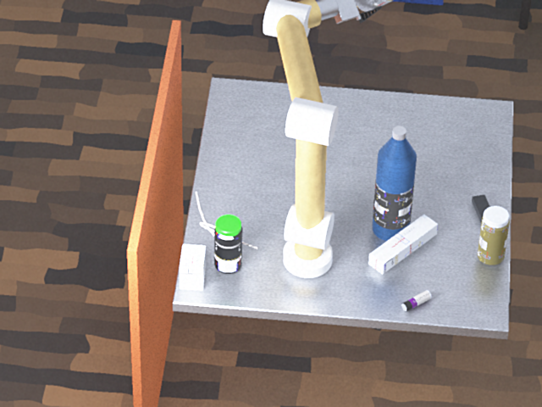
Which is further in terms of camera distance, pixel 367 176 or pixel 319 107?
pixel 367 176

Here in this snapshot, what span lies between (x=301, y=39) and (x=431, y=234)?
1.840ft

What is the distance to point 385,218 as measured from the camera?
480.2 centimetres

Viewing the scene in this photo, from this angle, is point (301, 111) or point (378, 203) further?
point (378, 203)

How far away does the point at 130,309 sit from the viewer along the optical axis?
185.79 inches

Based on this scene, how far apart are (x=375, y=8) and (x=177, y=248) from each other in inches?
38.86

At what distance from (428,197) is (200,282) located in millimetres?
612

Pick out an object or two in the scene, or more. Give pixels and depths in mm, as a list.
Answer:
- bottle (394, 186): 4723 mm
- box (403, 244): 4797 mm

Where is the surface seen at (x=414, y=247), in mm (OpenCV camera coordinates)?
(329, 100, 4822)

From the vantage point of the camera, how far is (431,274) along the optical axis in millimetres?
4782

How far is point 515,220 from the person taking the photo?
19.127 feet

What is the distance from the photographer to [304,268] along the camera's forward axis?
186.71 inches

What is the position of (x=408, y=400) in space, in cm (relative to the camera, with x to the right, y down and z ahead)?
(35.2, 50.3, 537.0)

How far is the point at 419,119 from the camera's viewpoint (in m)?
5.141

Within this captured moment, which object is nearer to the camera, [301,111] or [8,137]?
[301,111]

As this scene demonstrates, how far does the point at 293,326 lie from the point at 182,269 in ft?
2.978

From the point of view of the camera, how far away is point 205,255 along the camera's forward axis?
15.565 ft

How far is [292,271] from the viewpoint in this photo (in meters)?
4.766
